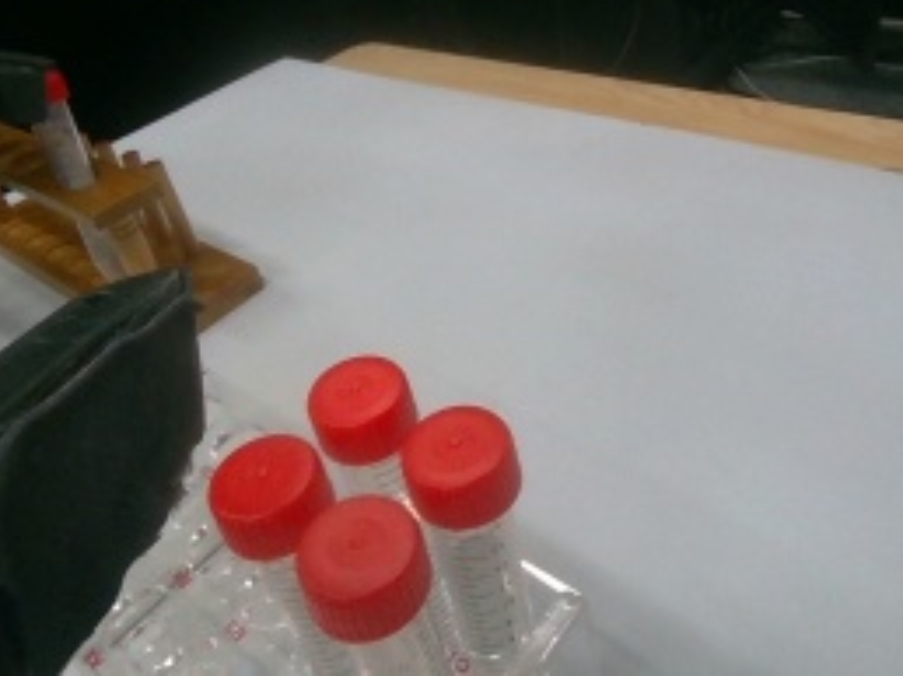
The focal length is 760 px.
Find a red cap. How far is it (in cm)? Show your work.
Position in the image: (267, 488)
Opposite edges: (227, 537), (313, 451)
Span in the image = √((313 - 227)² + (537 - 451)²) = 122 px
True span ≈ 2.0 cm
Distance = focal length · true span / span in the image = 760 · 2.0 / 122 = 12.5 cm
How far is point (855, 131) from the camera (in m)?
0.485
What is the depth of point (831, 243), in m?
0.366
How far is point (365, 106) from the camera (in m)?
0.604
